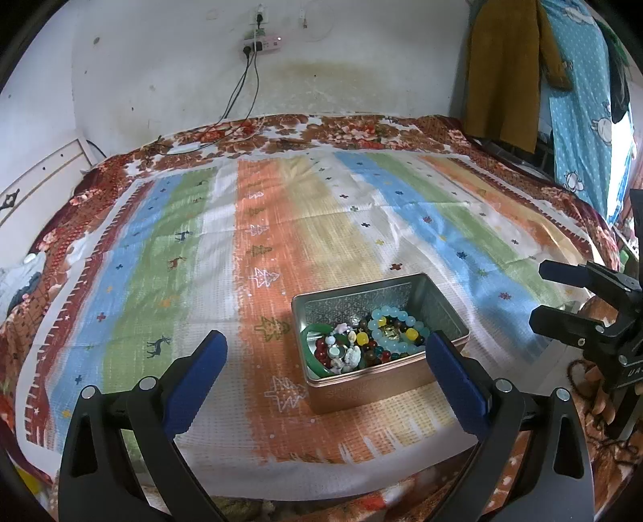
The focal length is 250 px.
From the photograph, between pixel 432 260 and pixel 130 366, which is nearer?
pixel 130 366

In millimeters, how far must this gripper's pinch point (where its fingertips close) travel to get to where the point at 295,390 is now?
122

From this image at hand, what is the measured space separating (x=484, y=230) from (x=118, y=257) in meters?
0.756

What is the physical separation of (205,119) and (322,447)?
1216 mm

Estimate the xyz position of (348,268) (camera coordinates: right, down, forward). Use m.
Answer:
(0.032, 0.004, 0.355)

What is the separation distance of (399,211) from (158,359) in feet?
1.580

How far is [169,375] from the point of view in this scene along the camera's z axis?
6.7 cm

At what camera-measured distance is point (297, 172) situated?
2.083 ft

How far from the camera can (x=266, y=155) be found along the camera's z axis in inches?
29.54

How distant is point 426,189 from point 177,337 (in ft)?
2.069

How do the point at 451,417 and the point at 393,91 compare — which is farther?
the point at 393,91

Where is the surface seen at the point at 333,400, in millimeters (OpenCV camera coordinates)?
(6, 110, 179)

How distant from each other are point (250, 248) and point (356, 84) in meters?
1.067

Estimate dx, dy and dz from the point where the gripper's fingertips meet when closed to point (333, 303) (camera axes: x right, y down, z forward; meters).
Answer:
(0.007, 0.002, 0.107)

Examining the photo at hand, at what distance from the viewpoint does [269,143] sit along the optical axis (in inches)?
32.98

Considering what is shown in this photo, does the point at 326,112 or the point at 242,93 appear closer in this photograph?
the point at 242,93

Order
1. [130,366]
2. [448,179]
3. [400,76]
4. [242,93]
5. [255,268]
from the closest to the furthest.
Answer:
[130,366], [255,268], [448,179], [242,93], [400,76]

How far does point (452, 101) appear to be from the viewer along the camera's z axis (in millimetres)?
1105

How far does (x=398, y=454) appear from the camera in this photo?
15.5 centimetres

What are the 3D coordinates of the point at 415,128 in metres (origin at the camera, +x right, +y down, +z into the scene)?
(0.442, -0.677, 1.027)

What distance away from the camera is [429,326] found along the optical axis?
240mm

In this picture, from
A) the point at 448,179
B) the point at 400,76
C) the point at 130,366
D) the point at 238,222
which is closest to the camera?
the point at 130,366

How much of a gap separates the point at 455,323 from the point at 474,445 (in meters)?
0.122

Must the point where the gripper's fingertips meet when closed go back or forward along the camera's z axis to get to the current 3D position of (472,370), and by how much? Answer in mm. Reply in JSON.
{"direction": "back", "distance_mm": 60}

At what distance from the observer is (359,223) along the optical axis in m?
0.445

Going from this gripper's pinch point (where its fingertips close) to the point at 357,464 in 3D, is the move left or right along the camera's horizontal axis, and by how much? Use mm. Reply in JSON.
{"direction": "right", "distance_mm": 26}

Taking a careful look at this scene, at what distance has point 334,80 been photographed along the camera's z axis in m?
0.928
